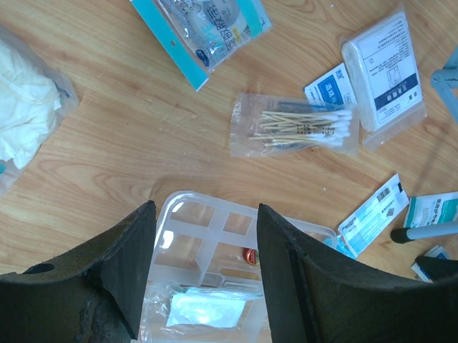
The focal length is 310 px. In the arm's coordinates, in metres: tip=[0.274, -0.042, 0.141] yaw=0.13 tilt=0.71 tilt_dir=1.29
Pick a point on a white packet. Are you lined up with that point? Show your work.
White packet: at (378, 50)
Where the gripper would land, going straight down: (155, 158)
Offset right in the image ≈ 0.209 m
Offset up in the image ≈ 0.100 m
Image right, in the arm's axes = (cos(yaw), sin(yaw)) = (cos(0.13), sin(0.13)) = (0.992, 0.130)
Image up, in the arm's axes = (-sin(yaw), cos(yaw)) = (-0.130, 0.992)
Move = offset right * image right + offset up * image up = 0.209 * (0.992, 0.130) + 0.100 * (-0.130, 0.992) = (0.194, 0.126) m
New position = tip + move = (0.274, -0.042) + (0.194, 0.126) = (0.468, 0.084) m
Distance to move = sqrt(0.194^2 + 0.126^2) = 0.231 m
Lined up (within 0.02 m)? 0.231 >= 0.02, so no
